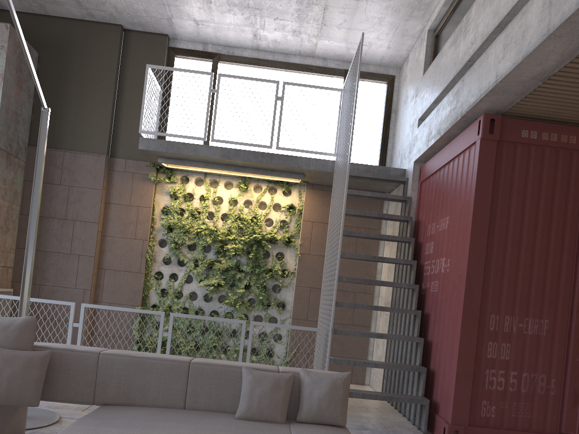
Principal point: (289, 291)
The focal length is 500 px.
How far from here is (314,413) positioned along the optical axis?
3.30 meters

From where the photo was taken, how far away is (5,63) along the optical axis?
21.6ft

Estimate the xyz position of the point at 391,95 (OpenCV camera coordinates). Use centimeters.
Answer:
(161, -311, 784)

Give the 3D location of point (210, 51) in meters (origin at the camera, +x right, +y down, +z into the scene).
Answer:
(-1.23, -3.75, 7.73)

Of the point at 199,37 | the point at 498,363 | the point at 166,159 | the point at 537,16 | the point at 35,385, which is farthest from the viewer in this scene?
the point at 199,37

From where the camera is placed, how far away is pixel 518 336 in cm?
461

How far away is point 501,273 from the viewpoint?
4.61 meters

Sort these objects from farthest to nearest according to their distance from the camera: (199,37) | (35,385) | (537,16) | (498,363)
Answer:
(199,37) > (498,363) > (537,16) > (35,385)

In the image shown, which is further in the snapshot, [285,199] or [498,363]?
[285,199]

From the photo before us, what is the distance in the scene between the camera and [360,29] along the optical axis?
687cm

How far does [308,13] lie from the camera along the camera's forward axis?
6.64 meters

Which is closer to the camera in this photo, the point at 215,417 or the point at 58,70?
the point at 215,417

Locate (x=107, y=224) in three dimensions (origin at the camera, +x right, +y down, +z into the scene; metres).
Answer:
(-2.76, -1.02, 7.51)

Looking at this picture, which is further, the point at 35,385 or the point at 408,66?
the point at 408,66

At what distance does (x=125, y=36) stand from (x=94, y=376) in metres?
6.22

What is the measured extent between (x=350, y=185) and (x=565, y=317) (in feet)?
12.2

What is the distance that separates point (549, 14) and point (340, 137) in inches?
131

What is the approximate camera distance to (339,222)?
5.57m

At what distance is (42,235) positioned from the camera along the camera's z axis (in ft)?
24.1

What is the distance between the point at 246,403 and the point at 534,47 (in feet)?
10.5

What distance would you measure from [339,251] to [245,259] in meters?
2.71

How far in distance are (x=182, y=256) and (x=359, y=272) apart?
274 centimetres

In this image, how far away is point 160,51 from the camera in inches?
298
